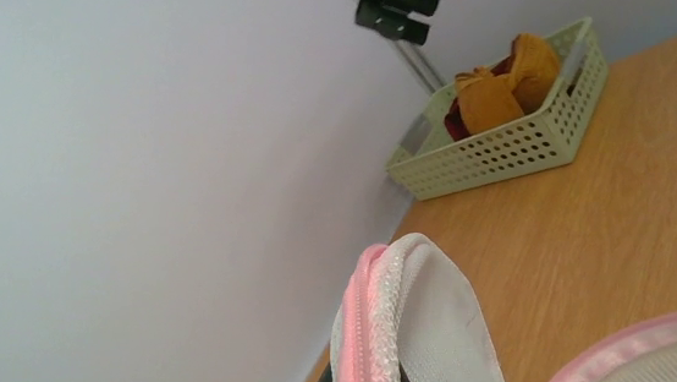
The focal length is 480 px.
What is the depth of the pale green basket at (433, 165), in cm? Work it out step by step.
True size ~ 32.2 cm
Edge pixels: (395, 179), (606, 75)
Apparent size = sqrt((606 - 395)**2 + (179 - 75)**2) = 235 px
Depth = focal length * true size / apparent size = 480 * 32.2 / 235 = 65.8 cm
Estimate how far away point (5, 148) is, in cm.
48.7
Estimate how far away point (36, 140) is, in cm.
50.4
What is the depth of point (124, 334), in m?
0.52
